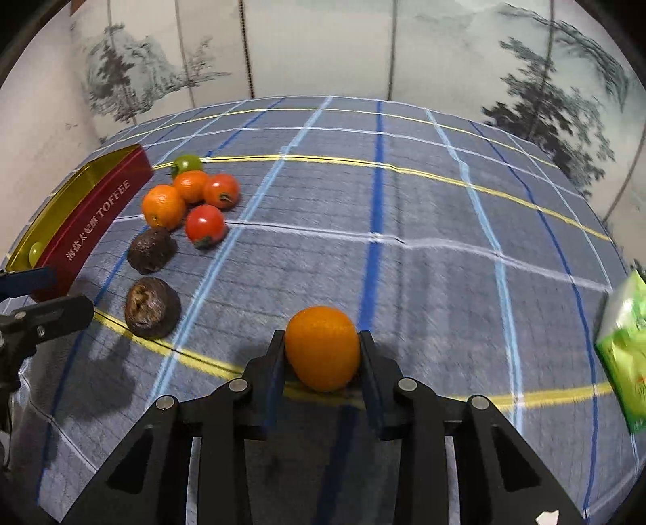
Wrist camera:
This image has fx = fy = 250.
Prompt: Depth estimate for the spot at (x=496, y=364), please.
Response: The depth is 11.2 cm.

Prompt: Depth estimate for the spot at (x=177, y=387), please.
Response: The depth is 11.1 cm.

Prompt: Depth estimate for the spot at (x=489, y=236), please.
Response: The depth is 17.5 cm.

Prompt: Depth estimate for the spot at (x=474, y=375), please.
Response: The depth is 11.0 cm.

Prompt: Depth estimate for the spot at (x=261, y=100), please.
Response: The depth is 45.4 cm.

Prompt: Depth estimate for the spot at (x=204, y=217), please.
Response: The depth is 15.7 cm.

